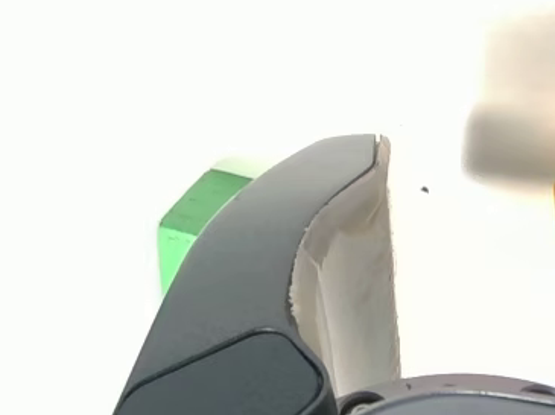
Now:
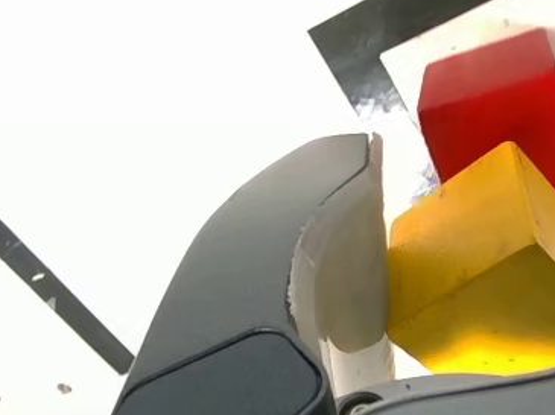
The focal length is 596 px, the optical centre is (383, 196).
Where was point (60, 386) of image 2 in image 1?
out of view
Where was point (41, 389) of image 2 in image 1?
out of view
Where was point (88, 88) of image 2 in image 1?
out of view
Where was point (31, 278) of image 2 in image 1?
out of view
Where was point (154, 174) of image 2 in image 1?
out of view
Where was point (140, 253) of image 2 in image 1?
out of view
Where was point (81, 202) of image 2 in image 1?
out of view
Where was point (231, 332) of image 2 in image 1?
on the gripper
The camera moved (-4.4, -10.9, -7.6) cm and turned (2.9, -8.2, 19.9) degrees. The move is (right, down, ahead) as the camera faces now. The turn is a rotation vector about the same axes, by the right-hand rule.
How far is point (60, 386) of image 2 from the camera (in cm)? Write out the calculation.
Match in image 1: out of view, so can't triangulate
Estimated depth ≈ 32.5 cm
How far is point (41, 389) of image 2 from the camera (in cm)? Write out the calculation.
Match in image 1: out of view, so can't triangulate
Estimated depth ≈ 32.9 cm
